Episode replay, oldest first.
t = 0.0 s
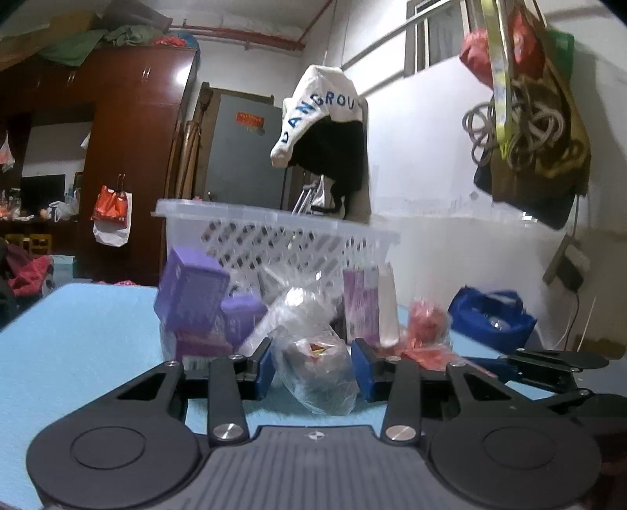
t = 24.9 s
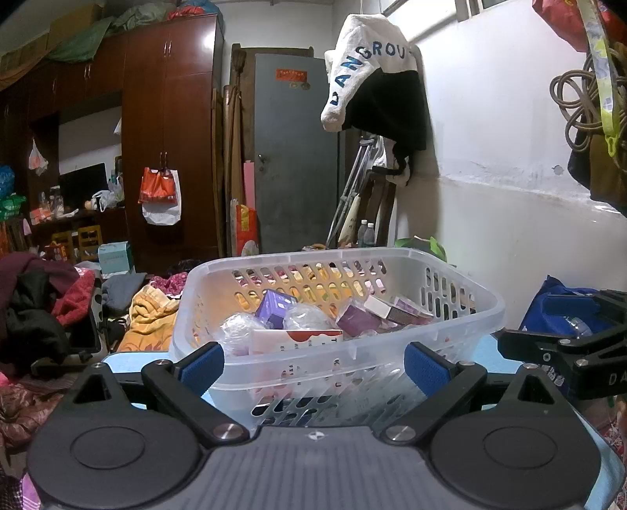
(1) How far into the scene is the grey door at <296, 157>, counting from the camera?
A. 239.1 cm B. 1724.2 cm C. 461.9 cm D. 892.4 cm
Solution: A
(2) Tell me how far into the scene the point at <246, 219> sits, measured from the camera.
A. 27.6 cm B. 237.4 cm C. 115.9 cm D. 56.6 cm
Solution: B
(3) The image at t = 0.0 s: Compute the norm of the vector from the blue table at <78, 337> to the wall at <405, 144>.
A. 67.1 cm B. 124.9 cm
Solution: B
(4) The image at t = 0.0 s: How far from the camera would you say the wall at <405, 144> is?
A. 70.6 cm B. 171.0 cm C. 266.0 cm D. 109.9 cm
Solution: D
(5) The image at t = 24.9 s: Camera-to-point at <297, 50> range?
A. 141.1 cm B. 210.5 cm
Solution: B
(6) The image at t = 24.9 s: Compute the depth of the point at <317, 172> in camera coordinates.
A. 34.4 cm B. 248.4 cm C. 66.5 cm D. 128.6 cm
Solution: B
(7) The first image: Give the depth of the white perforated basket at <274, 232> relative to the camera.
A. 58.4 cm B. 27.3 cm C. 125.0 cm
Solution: B
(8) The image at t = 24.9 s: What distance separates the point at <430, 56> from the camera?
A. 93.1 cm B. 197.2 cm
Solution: A
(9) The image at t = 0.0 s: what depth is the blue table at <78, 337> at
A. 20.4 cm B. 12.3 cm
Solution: A
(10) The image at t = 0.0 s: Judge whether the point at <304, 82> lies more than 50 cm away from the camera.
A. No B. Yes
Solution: B
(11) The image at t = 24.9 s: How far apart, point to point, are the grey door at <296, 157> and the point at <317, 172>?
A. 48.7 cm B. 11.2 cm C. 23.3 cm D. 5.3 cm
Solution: C
